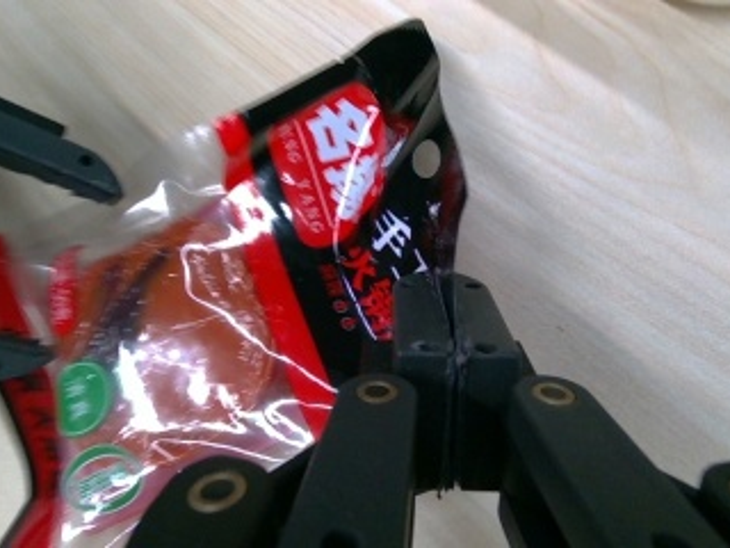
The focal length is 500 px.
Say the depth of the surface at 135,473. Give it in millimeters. 115 mm.
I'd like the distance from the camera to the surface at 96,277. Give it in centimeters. 12.6 cm.
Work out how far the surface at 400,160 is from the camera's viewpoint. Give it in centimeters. 13.0 cm.
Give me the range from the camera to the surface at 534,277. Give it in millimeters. 125 mm.
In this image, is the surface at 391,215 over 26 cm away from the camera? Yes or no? No.
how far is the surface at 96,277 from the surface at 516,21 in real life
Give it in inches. 5.3 in.
